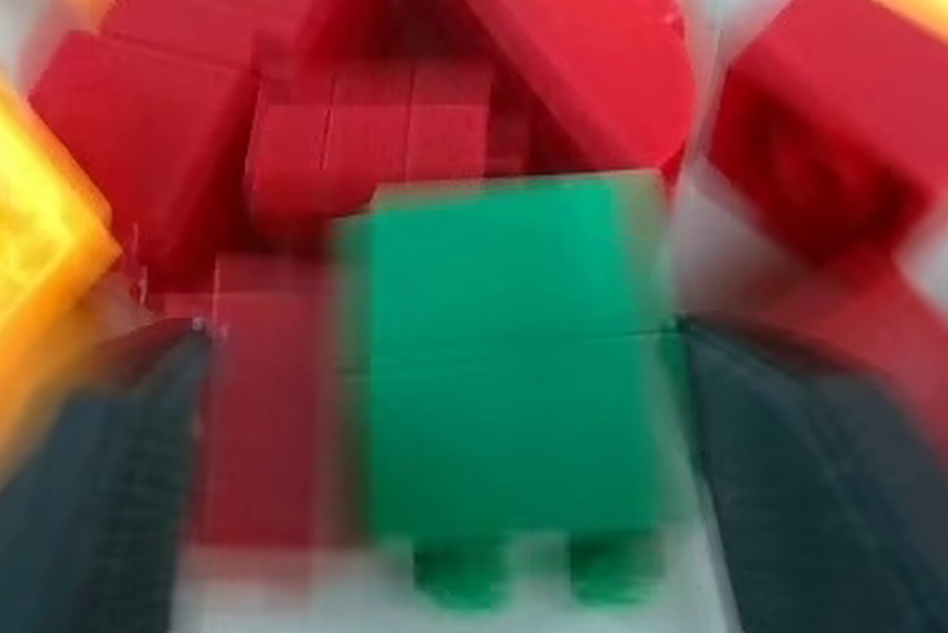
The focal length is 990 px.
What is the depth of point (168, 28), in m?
0.12
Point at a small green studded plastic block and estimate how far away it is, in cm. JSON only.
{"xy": [506, 306], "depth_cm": 9.9}
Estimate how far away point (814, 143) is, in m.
0.11
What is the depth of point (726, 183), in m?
0.13
